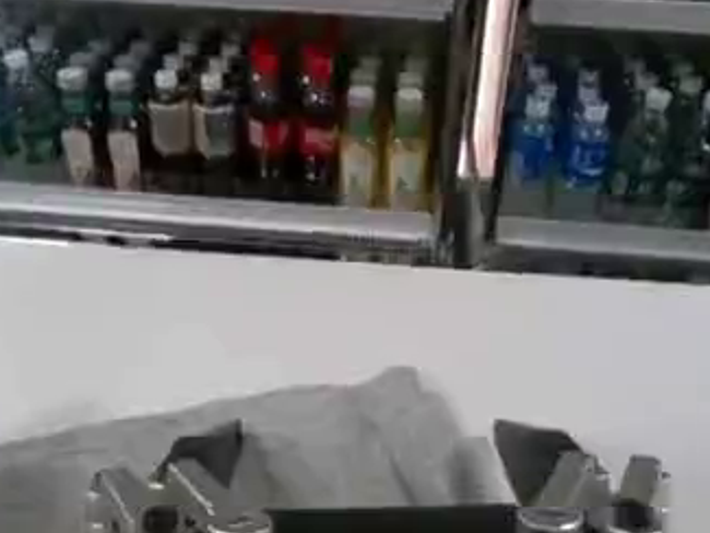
1. How much distance separates the camera from the spot at pixel (706, 300) (inches)?
roughly 11.5in
2. Estimate the camera's range to the spot at pixel (143, 123). Measure in inches.
roughly 43.9in
3. In three-dimensional space, how far apart are the spot at pixel (239, 132) and the spot at pixel (1, 359) (inches)?
roughly 35.6in
4. Which of these is closer to the viewer: the spot at pixel (215, 361) or the spot at pixel (575, 226)?
the spot at pixel (215, 361)
5. What distance is the spot at pixel (1, 359) from the camera at (inches)?
roughly 9.5in
6. What is the distance between the camera and the spot at pixel (239, 132) (inches)?
roughly 43.8in
7. What's the camera's distance to the spot at pixel (660, 49) (inches)?
roughly 44.4in
8. Could you work out the distance between the spot at pixel (706, 300) and the spot at pixel (575, 226) (inches)?
roughly 31.4in
